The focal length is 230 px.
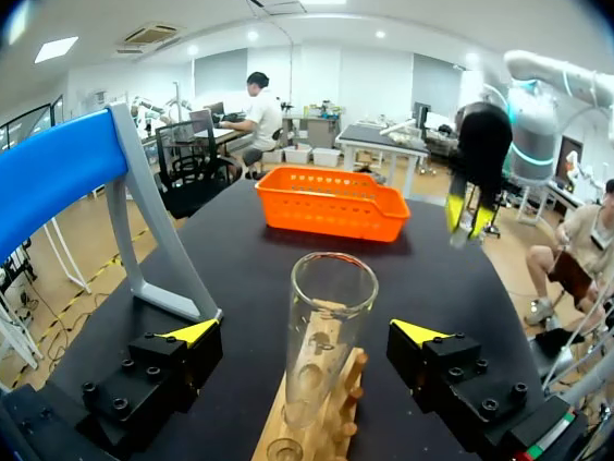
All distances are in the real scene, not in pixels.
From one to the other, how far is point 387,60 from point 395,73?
1.138 ft

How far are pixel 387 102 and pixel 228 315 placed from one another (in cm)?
519.2

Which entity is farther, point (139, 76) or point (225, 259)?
point (139, 76)

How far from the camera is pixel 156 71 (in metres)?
3.521

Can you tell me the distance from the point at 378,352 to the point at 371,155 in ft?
13.969

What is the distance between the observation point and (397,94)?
406.9 cm

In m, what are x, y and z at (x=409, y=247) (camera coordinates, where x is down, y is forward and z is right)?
(0.033, 0.425, 0.204)

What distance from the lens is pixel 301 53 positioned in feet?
13.268

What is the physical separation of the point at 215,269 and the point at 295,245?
0.490 feet

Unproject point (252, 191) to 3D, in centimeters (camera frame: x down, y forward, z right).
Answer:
(-11.1, 63.1, -15.4)

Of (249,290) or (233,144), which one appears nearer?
(249,290)

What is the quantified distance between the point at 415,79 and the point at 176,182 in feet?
16.313

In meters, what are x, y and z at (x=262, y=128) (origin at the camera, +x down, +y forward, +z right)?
(-1.049, 2.170, -0.444)

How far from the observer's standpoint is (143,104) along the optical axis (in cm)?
175.6

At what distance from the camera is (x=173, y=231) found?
0.206 m

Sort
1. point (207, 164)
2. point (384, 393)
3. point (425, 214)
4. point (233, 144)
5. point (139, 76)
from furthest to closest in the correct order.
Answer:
point (139, 76)
point (233, 144)
point (207, 164)
point (425, 214)
point (384, 393)

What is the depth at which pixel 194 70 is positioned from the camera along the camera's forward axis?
4541mm

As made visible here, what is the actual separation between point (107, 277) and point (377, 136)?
99.86 inches

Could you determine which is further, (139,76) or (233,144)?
(139,76)

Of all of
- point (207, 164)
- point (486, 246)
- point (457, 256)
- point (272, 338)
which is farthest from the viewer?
point (486, 246)

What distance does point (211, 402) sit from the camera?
17.4 centimetres

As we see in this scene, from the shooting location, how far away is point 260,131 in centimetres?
218.9

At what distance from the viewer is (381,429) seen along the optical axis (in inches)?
6.09
